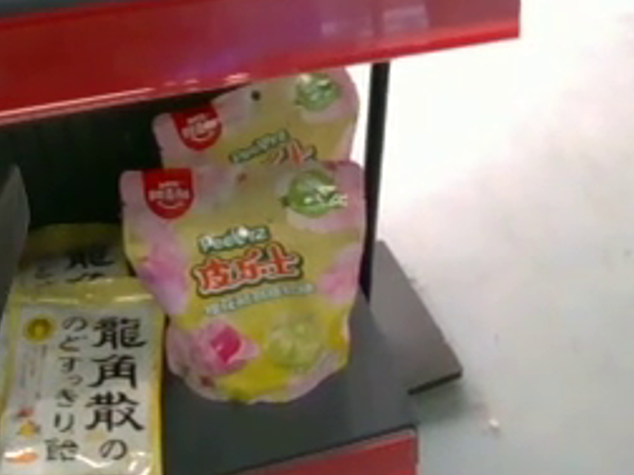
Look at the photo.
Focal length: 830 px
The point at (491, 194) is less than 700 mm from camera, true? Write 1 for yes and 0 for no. 0
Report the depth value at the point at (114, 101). The camera is 328 mm from the point at (114, 101).
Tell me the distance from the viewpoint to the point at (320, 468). Roughly 660 mm from the viewpoint.
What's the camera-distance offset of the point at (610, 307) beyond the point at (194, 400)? Around 732 mm, I think.
